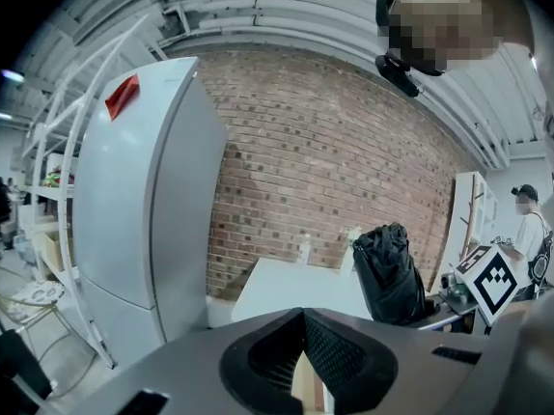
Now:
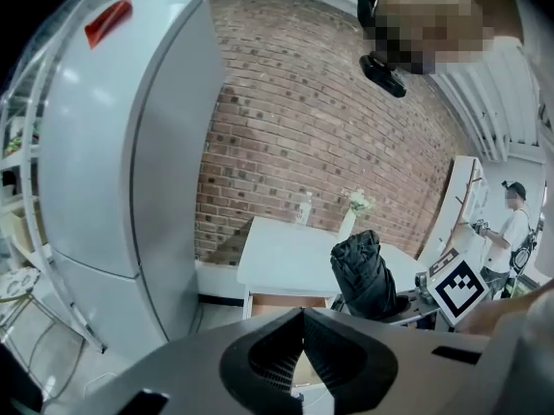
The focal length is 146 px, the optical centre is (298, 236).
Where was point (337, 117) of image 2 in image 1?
[330, 161]
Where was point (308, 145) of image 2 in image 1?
[305, 190]
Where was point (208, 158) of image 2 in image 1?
[218, 207]
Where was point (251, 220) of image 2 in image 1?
[256, 261]
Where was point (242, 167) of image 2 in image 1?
[248, 214]
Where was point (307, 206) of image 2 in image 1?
[306, 246]
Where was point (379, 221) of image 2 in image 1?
hidden
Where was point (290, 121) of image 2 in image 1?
[287, 170]
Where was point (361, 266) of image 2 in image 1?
moved
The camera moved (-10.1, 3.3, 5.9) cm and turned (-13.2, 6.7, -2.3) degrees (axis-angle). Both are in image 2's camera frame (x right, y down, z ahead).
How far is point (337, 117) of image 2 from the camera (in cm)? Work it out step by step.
Match in image 1: (330, 161)
Lens distortion: too large to triangulate
Depth ≈ 73.1 cm
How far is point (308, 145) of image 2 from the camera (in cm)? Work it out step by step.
Match in image 1: (305, 190)
Lens distortion: too large to triangulate
Depth ≈ 77.2 cm
